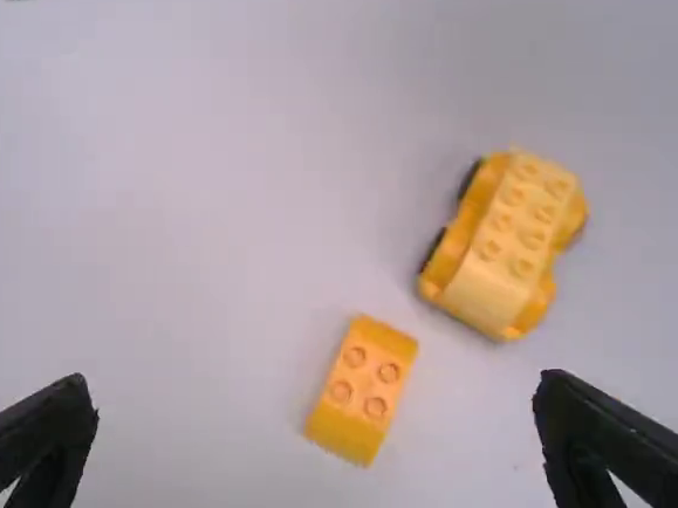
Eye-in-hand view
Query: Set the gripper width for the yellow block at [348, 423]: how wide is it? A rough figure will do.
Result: 3 centimetres
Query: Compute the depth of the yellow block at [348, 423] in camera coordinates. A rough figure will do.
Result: 19 centimetres
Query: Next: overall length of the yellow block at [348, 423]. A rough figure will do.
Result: 6 centimetres
